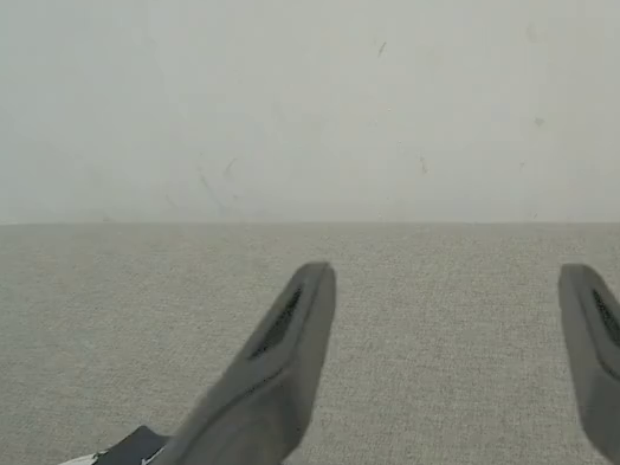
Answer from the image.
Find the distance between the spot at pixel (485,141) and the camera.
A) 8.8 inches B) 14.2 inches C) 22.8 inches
C
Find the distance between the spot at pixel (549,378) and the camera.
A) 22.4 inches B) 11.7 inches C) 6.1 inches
B
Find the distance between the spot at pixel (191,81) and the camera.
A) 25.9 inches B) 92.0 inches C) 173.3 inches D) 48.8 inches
A
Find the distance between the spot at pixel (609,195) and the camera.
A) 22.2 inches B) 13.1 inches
A
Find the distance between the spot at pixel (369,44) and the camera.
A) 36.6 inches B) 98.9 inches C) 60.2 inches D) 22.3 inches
D
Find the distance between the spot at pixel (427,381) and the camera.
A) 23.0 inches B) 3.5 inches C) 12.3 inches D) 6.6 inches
C
